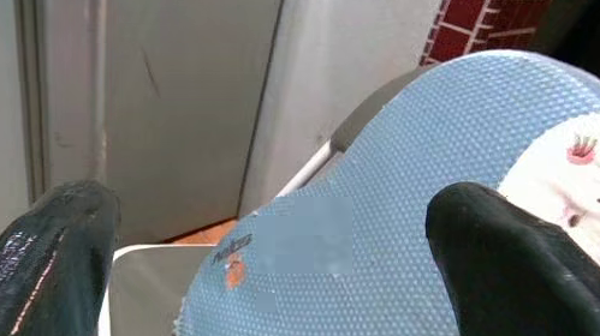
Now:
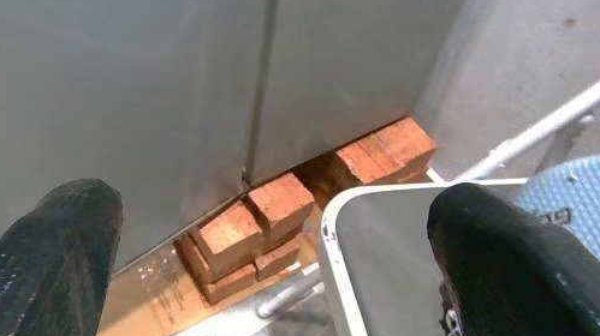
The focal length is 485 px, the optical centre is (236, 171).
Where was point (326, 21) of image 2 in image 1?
[125, 125]
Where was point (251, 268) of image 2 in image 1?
out of view
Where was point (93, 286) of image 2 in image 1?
on the gripper
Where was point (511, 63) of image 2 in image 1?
[294, 171]
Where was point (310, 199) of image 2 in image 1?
hidden
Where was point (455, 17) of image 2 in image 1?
[250, 137]
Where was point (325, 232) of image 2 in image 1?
hidden
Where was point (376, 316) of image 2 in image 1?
[122, 330]
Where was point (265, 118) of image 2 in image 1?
hidden
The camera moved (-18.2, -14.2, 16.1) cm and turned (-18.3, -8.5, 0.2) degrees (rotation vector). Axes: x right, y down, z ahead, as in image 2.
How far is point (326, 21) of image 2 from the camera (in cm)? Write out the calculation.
In image 1: (125, 125)
Lens distortion: small
Corrected for the turn = (125, 125) rotated by (18.3, 8.5, -0.2) degrees = (193, -39)
Disparity in x = 193 - 326 = -133 px
Pixels from centre = 193 - 236 = -43 px
Depth = (focal length * move right - pixels from centre * move ahead) / disparity = (485 * (-18.2) - (-43) * 16.1) / (-133) = (-8827 - (-692.3)) / (-133) = -8134.7 / (-133) = 61.2 cm
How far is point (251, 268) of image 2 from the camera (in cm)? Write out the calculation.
In image 1: out of view, so can't triangulate
Depth: about 86.6 cm
